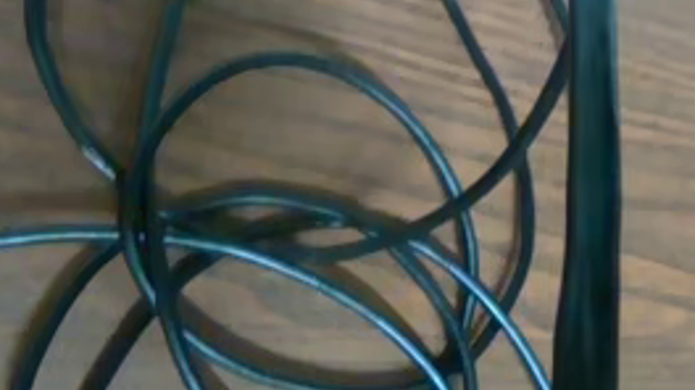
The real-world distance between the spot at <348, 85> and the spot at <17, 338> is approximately 0.12m.
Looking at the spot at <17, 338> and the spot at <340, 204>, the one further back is the spot at <340, 204>.
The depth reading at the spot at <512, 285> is 0.28m.
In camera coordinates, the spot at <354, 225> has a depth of 0.27m.
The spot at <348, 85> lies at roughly 0.28m from the camera.
